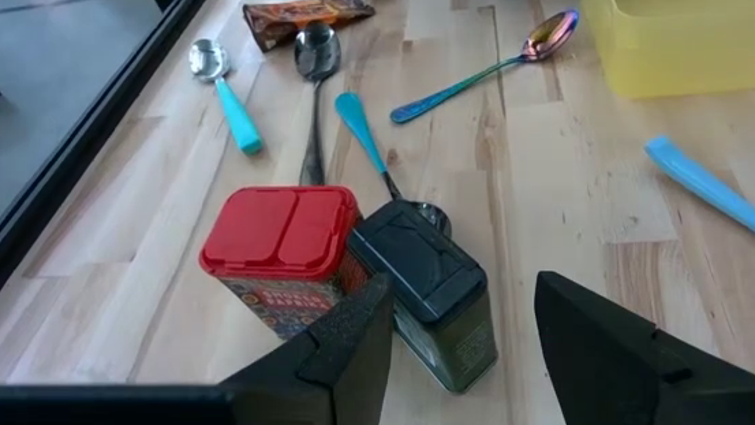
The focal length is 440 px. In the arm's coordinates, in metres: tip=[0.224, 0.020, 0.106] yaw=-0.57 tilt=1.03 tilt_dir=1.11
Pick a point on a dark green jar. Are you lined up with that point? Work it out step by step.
Dark green jar: pixel (397, 243)
Where the gripper would land if it went straight down: (494, 417)
Offset right in the image: about -0.029 m
Offset up in the image: about 0.045 m
Image right, in the arm's axes = (cos(yaw), sin(yaw)) = (cos(-0.57), sin(-0.57)) = (0.842, -0.540)
Image up, in the arm's axes = (-sin(yaw), cos(yaw)) = (0.540, 0.842)
Move = offset right * image right + offset up * image up = -0.029 * (0.842, -0.540) + 0.045 * (0.540, 0.842) = (0.000, 0.054) m
New position = tip + move = (0.224, 0.020) + (0.000, 0.054) = (0.224, 0.074) m
Length of the move = sqrt(0.000^2 + 0.054^2) = 0.054 m
Lined up (within 0.02 m)? 0.054 >= 0.02, so no
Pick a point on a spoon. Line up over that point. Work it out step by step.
Spoon: pixel (552, 32)
Where the gripper would land if it went straight down: (494, 417)
Offset right in the image: about 0.075 m
Offset up in the image: about 0.283 m
Image right, in the arm's axes = (cos(yaw), sin(yaw)) = (cos(-0.57), sin(-0.57)) = (0.842, -0.540)
Image up, in the arm's axes = (-sin(yaw), cos(yaw)) = (0.540, 0.842)
Move = offset right * image right + offset up * image up = 0.075 * (0.842, -0.540) + 0.283 * (0.540, 0.842) = (0.216, 0.198) m
New position = tip + move = (0.224, 0.020) + (0.216, 0.198) = (0.440, 0.218) m
Length of the move = sqrt(0.216^2 + 0.198^2) = 0.293 m
Lined up already (within 0.02 m)? 0.293 >= 0.02, so no
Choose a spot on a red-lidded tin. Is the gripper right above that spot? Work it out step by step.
Red-lidded tin: pixel (276, 254)
Where the gripper would land if it went straight down: (494, 417)
Offset right in the image: about -0.080 m
Offset up in the image: about 0.047 m
Image right, in the arm's axes = (cos(yaw), sin(yaw)) = (cos(-0.57), sin(-0.57)) = (0.842, -0.540)
Image up, in the arm's axes = (-sin(yaw), cos(yaw)) = (0.540, 0.842)
Move = offset right * image right + offset up * image up = -0.080 * (0.842, -0.540) + 0.047 * (0.540, 0.842) = (-0.042, 0.083) m
New position = tip + move = (0.224, 0.020) + (-0.042, 0.083) = (0.182, 0.103) m
Length of the move = sqrt((-0.042)^2 + 0.083^2) = 0.093 m
Lined up (within 0.02 m)? 0.093 >= 0.02, so no
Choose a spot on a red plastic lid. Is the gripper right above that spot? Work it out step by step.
Red plastic lid: pixel (281, 224)
Where the gripper would land if it went straight down: (494, 417)
Offset right in the image: about -0.081 m
Offset up in the image: about 0.061 m
Image right, in the arm's axes = (cos(yaw), sin(yaw)) = (cos(-0.57), sin(-0.57)) = (0.842, -0.540)
Image up, in the arm's axes = (-sin(yaw), cos(yaw)) = (0.540, 0.842)
Move = offset right * image right + offset up * image up = -0.081 * (0.842, -0.540) + 0.061 * (0.540, 0.842) = (-0.035, 0.095) m
New position = tip + move = (0.224, 0.020) + (-0.035, 0.095) = (0.189, 0.115) m
Length of the move = sqrt((-0.035)^2 + 0.095^2) = 0.101 m
Lined up (within 0.02 m)? 0.101 >= 0.02, so no
